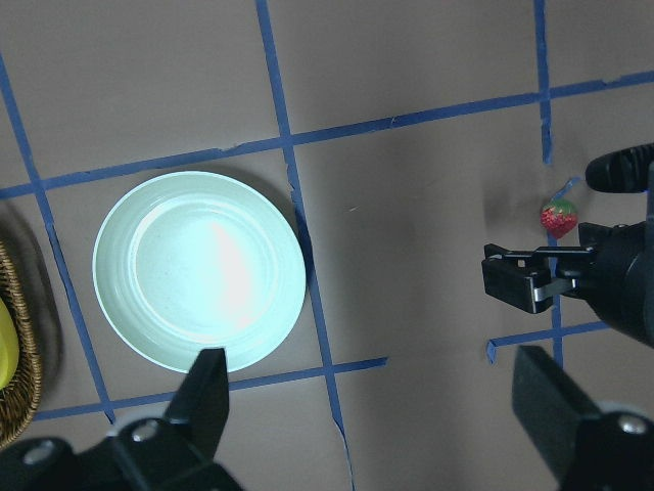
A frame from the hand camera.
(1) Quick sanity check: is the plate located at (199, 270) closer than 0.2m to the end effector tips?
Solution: no
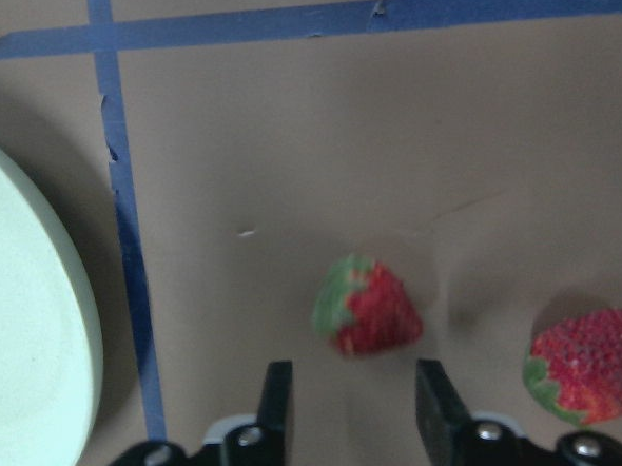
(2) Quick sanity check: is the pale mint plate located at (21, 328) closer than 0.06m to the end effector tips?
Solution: no
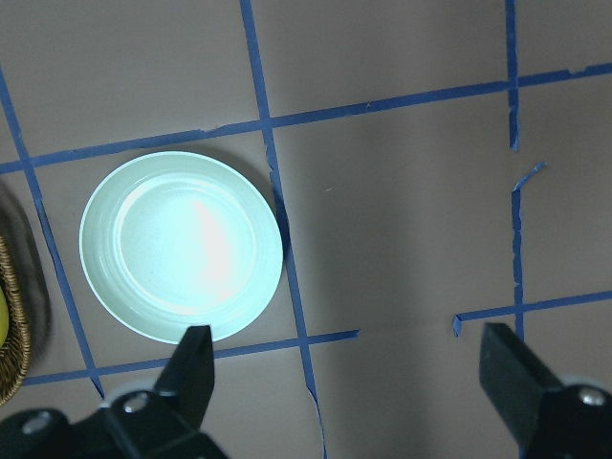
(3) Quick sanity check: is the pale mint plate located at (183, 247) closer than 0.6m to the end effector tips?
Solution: yes
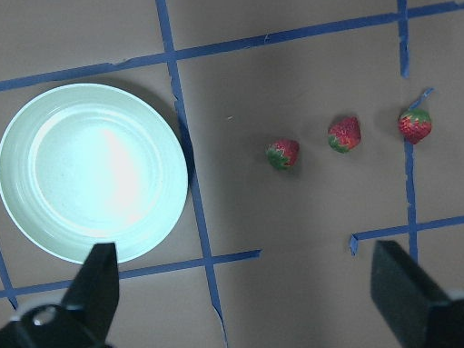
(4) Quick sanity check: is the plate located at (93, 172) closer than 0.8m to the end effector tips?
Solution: yes
